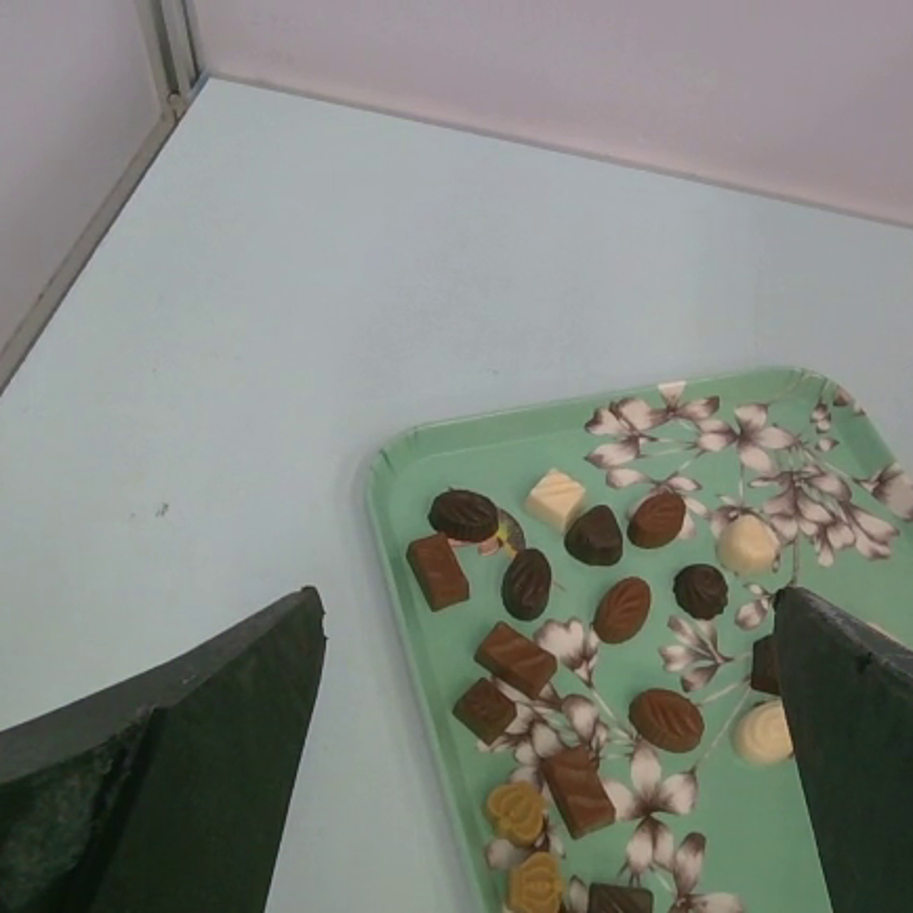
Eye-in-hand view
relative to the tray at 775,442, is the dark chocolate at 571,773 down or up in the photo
down
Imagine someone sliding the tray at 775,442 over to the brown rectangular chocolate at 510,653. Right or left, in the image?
left
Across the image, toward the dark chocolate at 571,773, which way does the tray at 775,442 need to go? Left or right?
left
